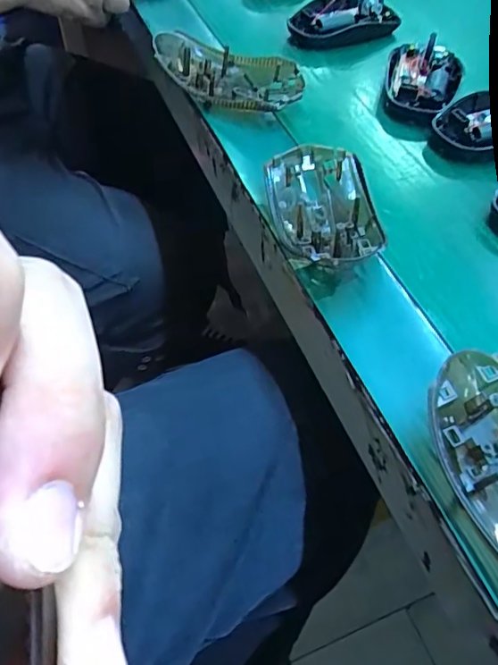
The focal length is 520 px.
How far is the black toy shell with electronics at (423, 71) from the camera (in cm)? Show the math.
Opposite edges: (431, 34), (430, 118)
True span ≈ 6.6 cm
Span in the image = √((431 - 430)² + (118 - 34)²) = 84 px
Distance = focal length · true span / span in the image = 520 · 6.6 / 84 = 40.9 cm
